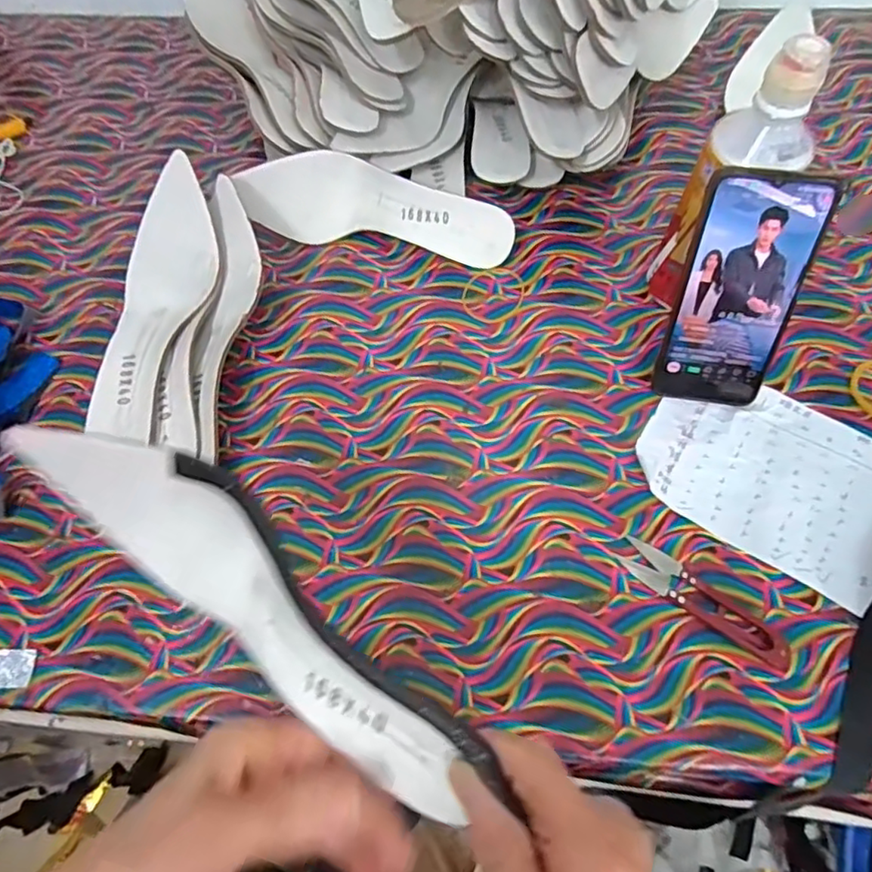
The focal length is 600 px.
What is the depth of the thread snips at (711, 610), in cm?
39.4
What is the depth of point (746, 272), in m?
0.405
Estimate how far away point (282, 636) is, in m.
0.250
